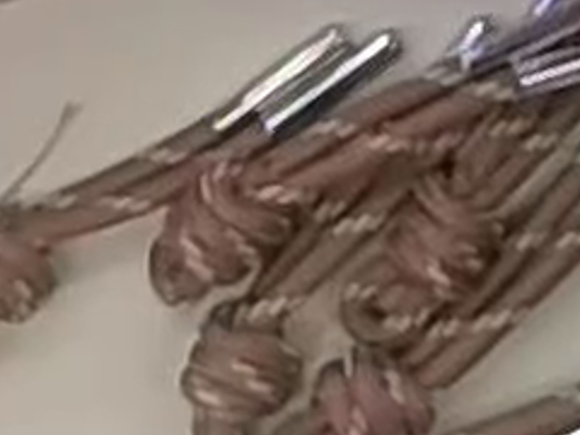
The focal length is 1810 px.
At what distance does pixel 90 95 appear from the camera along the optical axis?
288 millimetres

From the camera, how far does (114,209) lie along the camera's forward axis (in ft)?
0.915

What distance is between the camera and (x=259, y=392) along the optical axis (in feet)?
0.895

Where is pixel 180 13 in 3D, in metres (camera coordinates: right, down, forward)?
(-0.017, -0.032, 0.286)

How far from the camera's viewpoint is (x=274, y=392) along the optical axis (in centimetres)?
27.5

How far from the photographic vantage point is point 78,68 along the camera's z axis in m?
0.288

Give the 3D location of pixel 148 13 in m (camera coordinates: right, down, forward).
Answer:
(-0.023, -0.033, 0.287)

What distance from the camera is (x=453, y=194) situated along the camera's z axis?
0.271 meters

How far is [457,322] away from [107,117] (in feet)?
0.210

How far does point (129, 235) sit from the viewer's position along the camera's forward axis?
0.286 metres

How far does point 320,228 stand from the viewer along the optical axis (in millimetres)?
280

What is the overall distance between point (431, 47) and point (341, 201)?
0.091ft

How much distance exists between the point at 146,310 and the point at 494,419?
5.6 cm

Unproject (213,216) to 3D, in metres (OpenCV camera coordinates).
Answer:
(-0.011, 0.000, 0.268)

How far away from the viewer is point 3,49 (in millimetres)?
289
